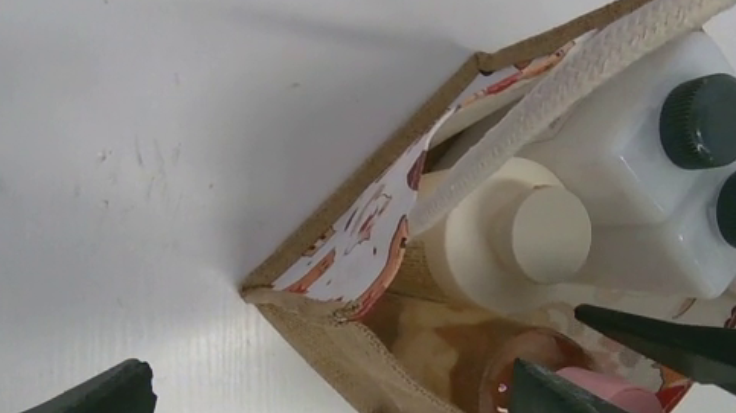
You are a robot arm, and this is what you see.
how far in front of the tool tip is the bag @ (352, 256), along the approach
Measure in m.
0.099 m
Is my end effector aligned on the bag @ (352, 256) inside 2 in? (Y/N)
N
